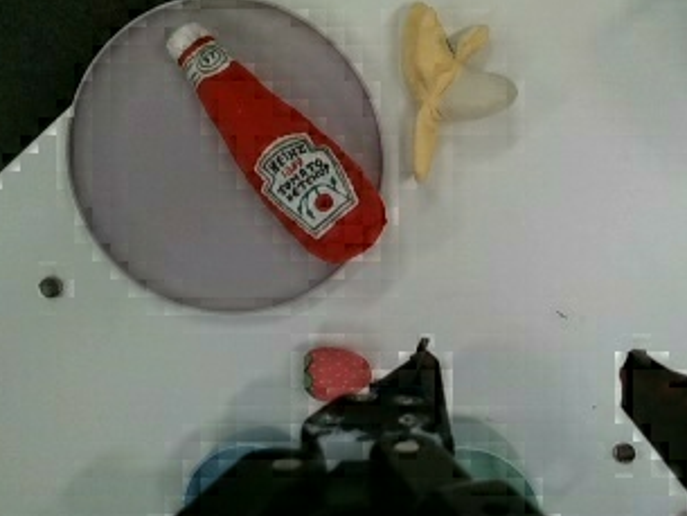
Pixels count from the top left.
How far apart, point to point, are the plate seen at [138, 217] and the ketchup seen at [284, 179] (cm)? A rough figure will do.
15 cm
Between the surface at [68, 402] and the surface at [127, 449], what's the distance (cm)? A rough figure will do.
6 cm
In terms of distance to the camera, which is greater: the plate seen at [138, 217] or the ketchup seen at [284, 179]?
The plate
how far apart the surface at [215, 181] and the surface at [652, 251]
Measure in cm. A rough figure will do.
37 cm
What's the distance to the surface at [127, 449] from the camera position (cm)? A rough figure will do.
58 cm
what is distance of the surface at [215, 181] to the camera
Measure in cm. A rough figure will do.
58 cm
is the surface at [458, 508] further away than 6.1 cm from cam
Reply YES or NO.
YES
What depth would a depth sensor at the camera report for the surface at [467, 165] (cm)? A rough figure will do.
57 cm
